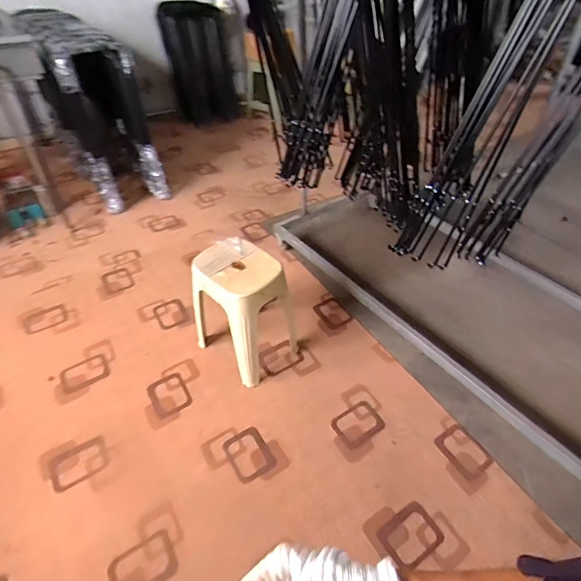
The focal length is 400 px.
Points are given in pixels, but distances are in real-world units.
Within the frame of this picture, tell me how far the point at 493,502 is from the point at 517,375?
2.352ft

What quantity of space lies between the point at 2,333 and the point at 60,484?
0.885 m

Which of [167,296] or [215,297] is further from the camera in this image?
[167,296]

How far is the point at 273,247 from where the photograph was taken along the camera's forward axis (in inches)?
96.00

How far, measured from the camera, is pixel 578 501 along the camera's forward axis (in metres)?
1.238

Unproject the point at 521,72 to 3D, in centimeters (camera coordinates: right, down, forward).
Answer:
(59.9, -56.4, 101.4)

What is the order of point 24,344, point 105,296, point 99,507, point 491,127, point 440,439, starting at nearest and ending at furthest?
1. point 491,127
2. point 99,507
3. point 440,439
4. point 24,344
5. point 105,296

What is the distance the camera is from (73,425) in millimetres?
1578

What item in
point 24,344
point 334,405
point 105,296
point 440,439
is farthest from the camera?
point 105,296

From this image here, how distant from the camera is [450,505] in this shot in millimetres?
1322

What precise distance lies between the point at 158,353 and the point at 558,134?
1.862 m

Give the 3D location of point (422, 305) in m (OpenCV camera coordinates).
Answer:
(0.667, 0.076, 2.007)

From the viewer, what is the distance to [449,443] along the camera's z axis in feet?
4.887

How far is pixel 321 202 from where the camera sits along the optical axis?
2697 millimetres

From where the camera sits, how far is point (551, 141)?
5.088 feet

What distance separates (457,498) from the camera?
52.60 inches

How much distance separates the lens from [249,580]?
34.9 centimetres

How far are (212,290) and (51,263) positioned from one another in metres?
1.336

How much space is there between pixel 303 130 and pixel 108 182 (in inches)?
61.53

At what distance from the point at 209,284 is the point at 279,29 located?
1054 millimetres

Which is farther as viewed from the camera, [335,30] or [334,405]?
[334,405]

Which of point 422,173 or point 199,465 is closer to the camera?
point 199,465

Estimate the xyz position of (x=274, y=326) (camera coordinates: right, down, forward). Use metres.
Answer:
(-0.069, 0.166, 1.838)
